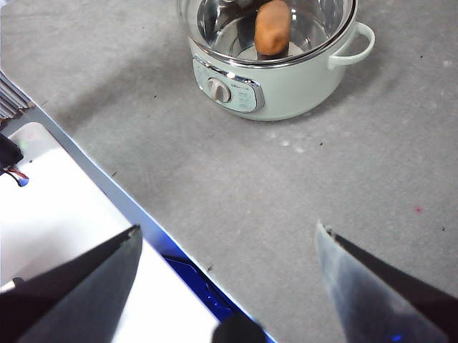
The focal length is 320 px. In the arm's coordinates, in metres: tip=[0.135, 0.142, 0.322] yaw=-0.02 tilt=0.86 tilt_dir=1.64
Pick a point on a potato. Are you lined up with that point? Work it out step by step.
Potato: at (273, 27)
Going straight down, the gripper lands at: (255, 305)
Offset right in the picture ≈ 0.036 m
Offset up in the picture ≈ 0.365 m
Picture right, in the arm's axes = (cos(yaw), sin(yaw)) = (cos(-0.02), sin(-0.02)) = (1.000, -0.020)
Picture up, in the arm's axes = (-sin(yaw), cos(yaw)) = (0.020, 1.000)
Move = offset right × picture right + offset up × picture up = 0.036 × (1.000, -0.020) + 0.365 × (0.020, 1.000) = (0.043, 0.364) m
New position = tip + move = (0.135, 0.142) + (0.043, 0.364) = (0.178, 0.506) m
Length of the move = √(0.043² + 0.364²) = 0.367 m
Lined up (within 0.02 m)? 0.367 ≥ 0.02, so no
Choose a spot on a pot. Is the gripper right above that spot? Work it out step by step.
Pot: at (286, 93)
Going straight down, the gripper lands at: (255, 305)
Offset right in the picture ≈ 0.050 m
Offset up in the picture ≈ 0.260 m
Picture right, in the arm's axes = (cos(yaw), sin(yaw)) = (cos(-0.02), sin(-0.02)) = (1.000, -0.020)
Picture up, in the arm's axes = (-sin(yaw), cos(yaw)) = (0.020, 1.000)
Move = offset right × picture right + offset up × picture up = 0.050 × (1.000, -0.020) + 0.260 × (0.020, 1.000) = (0.055, 0.259) m
New position = tip + move = (0.135, 0.142) + (0.055, 0.259) = (0.190, 0.401) m
Length of the move = √(0.055² + 0.259²) = 0.265 m
Lined up (within 0.02 m)? 0.265 ≥ 0.02, so no
